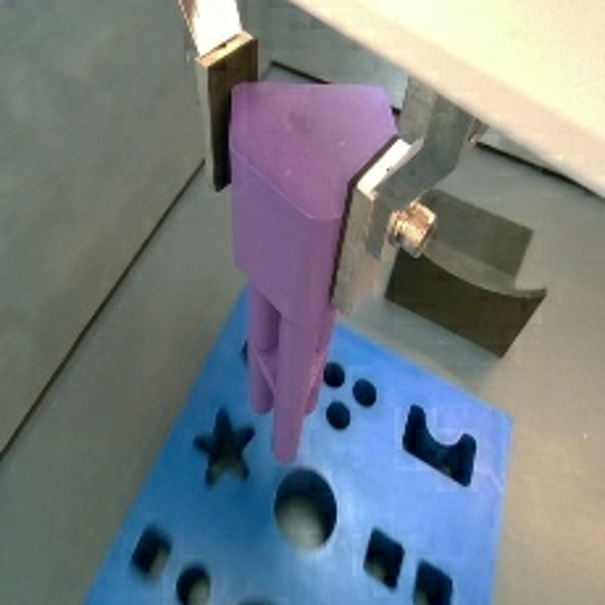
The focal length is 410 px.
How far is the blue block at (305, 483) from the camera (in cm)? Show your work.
Physical size ≈ 24.0 cm
Opposite edges: (155, 465), (500, 508)
Apparent size = sqrt((500 - 155)^2 + (508 - 465)^2) = 348 px
Distance from the camera = focal length * physical size / apparent size = 410 * 24.0 / 348 = 28.3 cm
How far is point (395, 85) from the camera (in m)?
0.580
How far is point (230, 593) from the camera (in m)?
0.257
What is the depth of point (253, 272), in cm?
17.4
